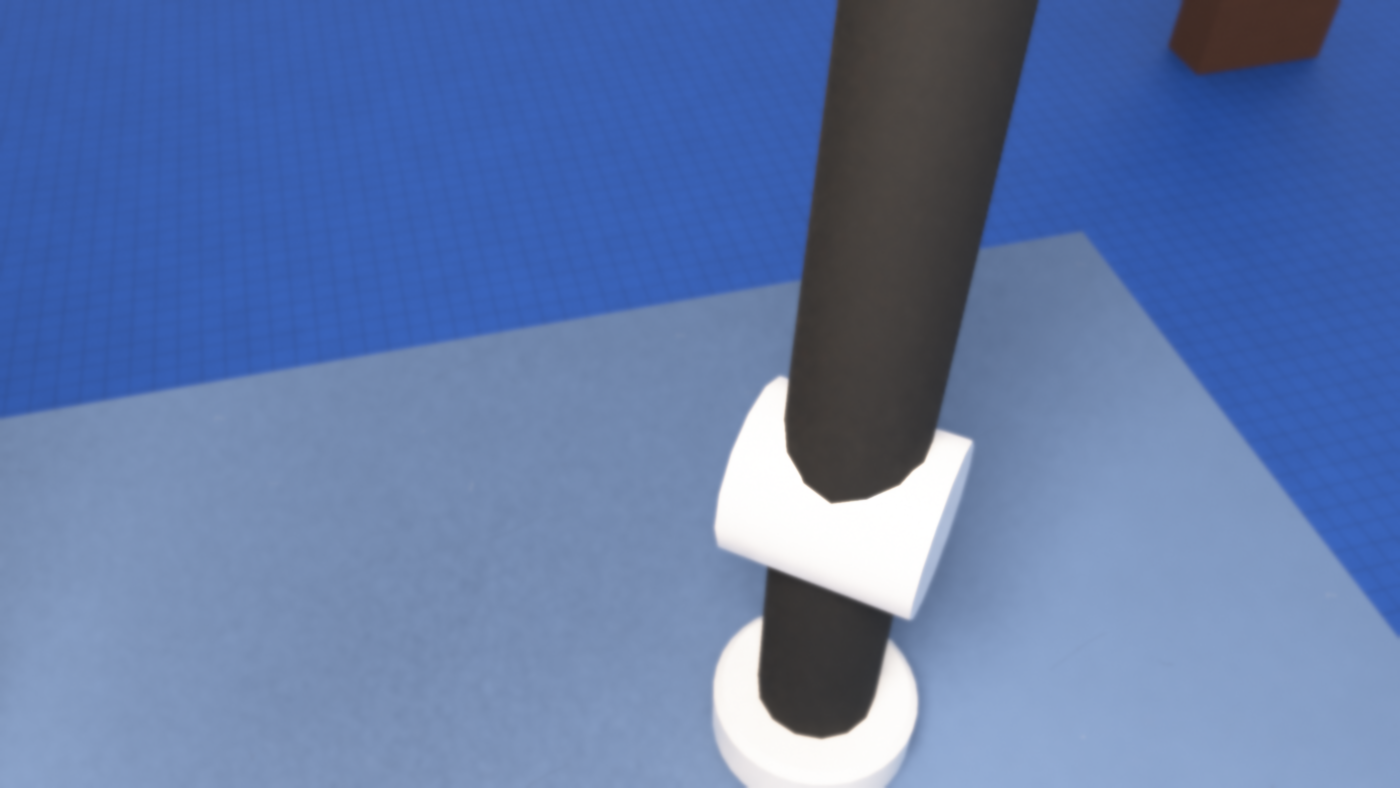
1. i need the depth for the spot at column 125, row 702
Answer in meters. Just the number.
0.634
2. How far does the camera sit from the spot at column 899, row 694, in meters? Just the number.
0.605
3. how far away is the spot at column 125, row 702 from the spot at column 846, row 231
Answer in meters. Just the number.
0.457
